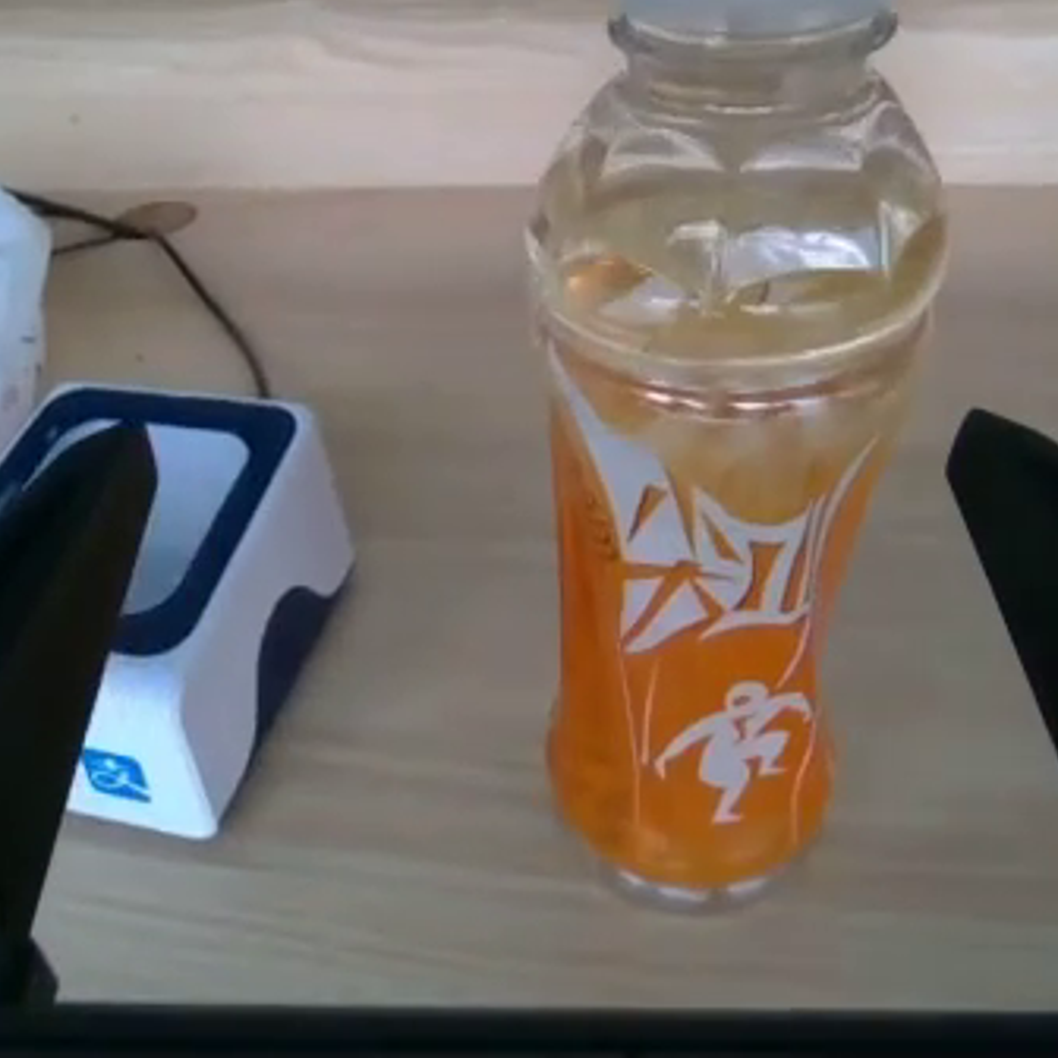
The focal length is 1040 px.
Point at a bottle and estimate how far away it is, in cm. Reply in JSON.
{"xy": [735, 228], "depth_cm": 13.9}
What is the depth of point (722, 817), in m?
0.22
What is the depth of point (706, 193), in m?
0.14
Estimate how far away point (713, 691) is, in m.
0.20
